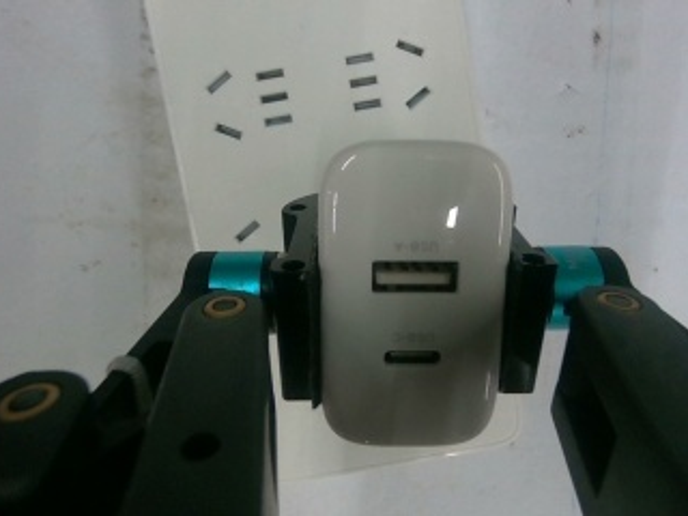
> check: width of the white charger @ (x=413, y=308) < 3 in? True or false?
True.
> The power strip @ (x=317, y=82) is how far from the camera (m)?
0.130
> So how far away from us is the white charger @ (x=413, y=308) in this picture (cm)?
9.0
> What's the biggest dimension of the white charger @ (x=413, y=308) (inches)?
2.4
